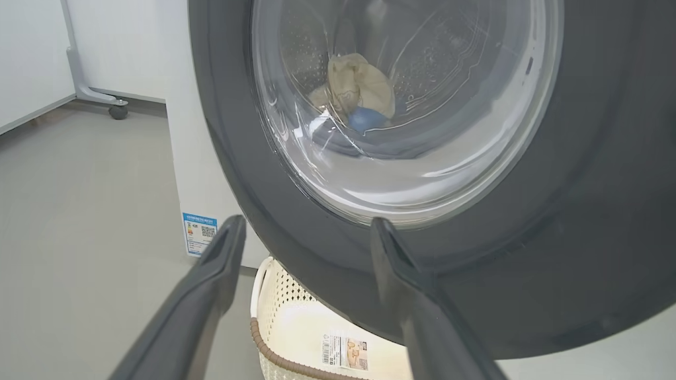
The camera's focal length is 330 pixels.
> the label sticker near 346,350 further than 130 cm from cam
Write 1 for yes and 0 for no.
0
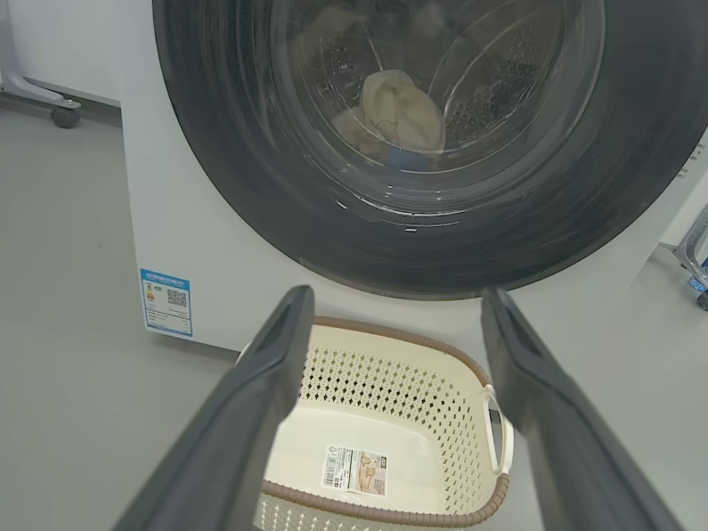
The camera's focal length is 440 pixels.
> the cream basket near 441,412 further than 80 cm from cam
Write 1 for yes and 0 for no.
0
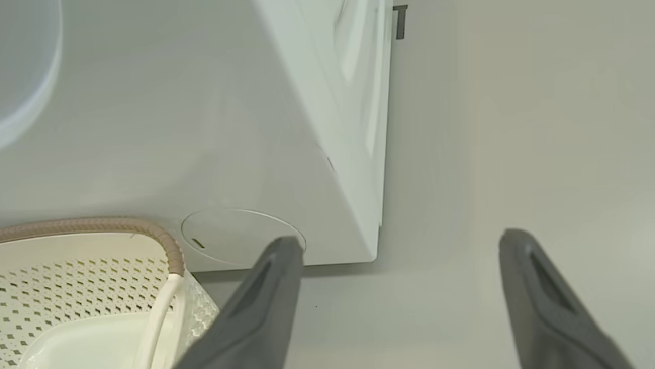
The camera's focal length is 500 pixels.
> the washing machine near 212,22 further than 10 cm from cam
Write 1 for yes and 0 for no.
1
